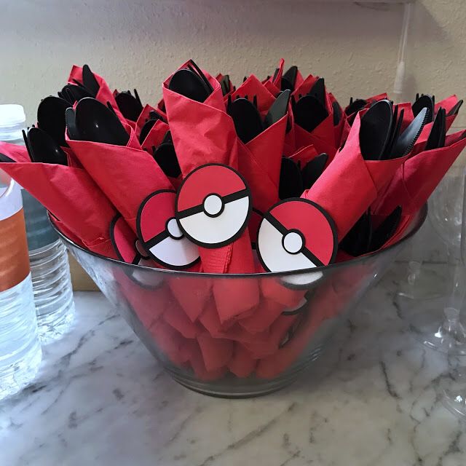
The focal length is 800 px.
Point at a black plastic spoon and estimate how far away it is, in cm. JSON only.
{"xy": [376, 130], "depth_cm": 52.9}
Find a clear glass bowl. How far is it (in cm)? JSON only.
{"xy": [242, 340], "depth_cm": 58.7}
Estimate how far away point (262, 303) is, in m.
0.557
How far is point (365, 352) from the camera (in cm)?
72.0
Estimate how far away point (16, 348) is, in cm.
68.9
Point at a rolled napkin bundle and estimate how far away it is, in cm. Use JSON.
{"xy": [204, 149], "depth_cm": 54.6}
